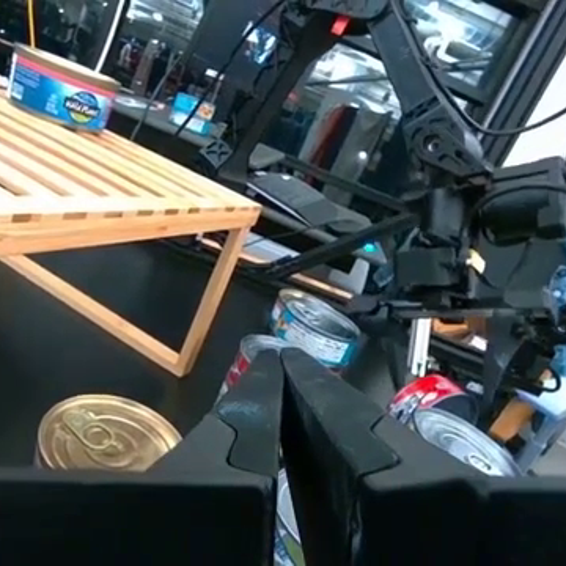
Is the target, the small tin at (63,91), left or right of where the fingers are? To center on the small tin at (63,91), the arm must translate left.
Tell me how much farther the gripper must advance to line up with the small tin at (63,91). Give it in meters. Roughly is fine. The forward offset of the small tin at (63,91) from the gripper's fingertips along the approach axis is 0.25m.
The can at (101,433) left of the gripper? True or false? True.
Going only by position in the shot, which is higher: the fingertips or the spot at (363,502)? The fingertips are higher in the shot.
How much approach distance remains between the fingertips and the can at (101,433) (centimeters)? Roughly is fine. Depth-wise, along the approach, the can at (101,433) lies in front of the fingers by 14cm.
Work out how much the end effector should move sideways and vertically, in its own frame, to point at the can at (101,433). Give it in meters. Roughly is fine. The in-plane displacement from the gripper axis to the can at (101,433) amounts to 0.08m to the left and 0.12m down.
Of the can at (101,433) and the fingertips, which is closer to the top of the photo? The fingertips are closer to the top edge than the can at (101,433).
